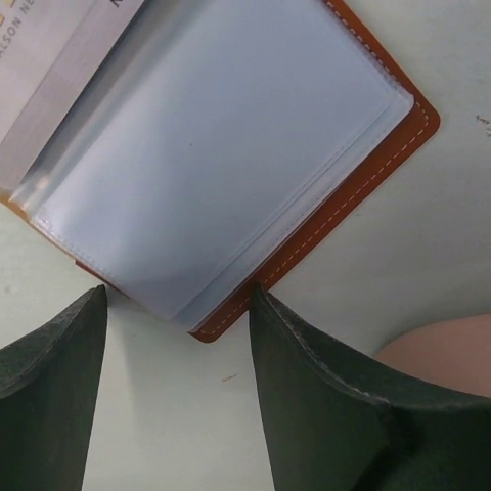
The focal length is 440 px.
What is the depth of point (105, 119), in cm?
11.9
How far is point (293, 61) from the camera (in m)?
0.114
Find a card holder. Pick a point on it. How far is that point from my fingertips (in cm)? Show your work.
Where the fingertips would meet: at (177, 295), depth ≈ 14.9 cm
Card holder: at (252, 115), depth ≈ 11.9 cm
Forward = object depth - fingertip depth = 11.9 - 14.9 = -3.0 cm
Right of the fingertips ≈ 2.1 cm
Down from the fingertips ≈ -5.2 cm
Distance = √(forward² + right² + down²) = √((-3.0)² + 2.1² + (-5.2)²) = 6.4 cm
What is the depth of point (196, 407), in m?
0.175
